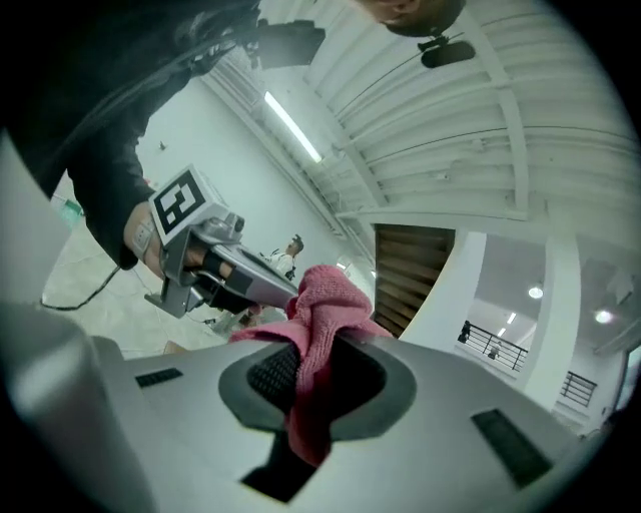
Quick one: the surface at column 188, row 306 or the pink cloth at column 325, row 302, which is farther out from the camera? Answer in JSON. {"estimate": "surface at column 188, row 306"}
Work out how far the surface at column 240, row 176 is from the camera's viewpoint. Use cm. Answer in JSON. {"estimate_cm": 263.9}
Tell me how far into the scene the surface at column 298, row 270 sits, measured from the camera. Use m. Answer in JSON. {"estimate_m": 3.627}
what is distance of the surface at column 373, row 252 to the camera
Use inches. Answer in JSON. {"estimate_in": 136.8}
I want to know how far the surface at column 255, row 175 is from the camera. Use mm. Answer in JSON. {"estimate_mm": 2762}
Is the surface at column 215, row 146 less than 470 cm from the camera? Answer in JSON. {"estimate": true}
